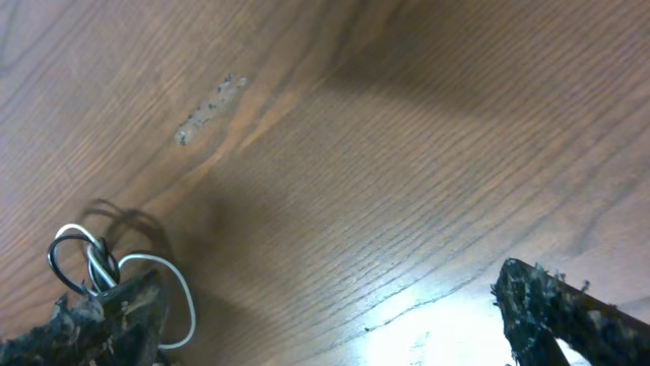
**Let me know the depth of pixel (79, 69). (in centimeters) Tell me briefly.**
Approximately 31.1 centimetres.

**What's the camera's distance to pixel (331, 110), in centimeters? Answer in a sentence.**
That's 23.3 centimetres.

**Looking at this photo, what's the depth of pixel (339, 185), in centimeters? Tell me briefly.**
23.4 centimetres, roughly.

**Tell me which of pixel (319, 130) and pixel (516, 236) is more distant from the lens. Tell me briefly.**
Pixel (319, 130), by depth.

